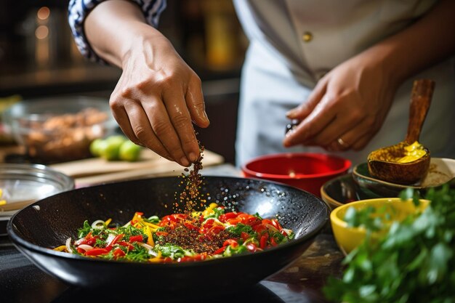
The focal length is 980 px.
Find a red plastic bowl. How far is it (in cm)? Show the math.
Location: (298, 168)
Opposite edges: (241, 168), (347, 170)
Size in pixels = √((347 − 241)² + (170 − 168)²) = 106 px
True size ≈ 15.6 cm
Depth = focal length × true size / size in pixels = 980 × 15.6 / 106 = 144.2 cm
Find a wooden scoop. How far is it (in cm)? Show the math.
Location: (398, 151)
Opposite edges: (391, 182), (430, 80)
Size in pixels = √((430 − 391)² + (182 − 80)²) = 109 px
True size ≈ 13.8 cm
Depth = focal length × true size / size in pixels = 980 × 13.8 / 109 = 124.1 cm
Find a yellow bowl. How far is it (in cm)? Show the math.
Location: (359, 233)
Opposite edges: (333, 232), (427, 200)
Size in pixels = √((427 − 333)² + (232 − 200)²) = 99 px
True size ≈ 10.1 cm
Depth = focal length × true size / size in pixels = 980 × 10.1 / 99 = 100.0 cm
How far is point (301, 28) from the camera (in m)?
1.544
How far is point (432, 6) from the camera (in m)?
1.482
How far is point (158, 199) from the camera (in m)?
1.279
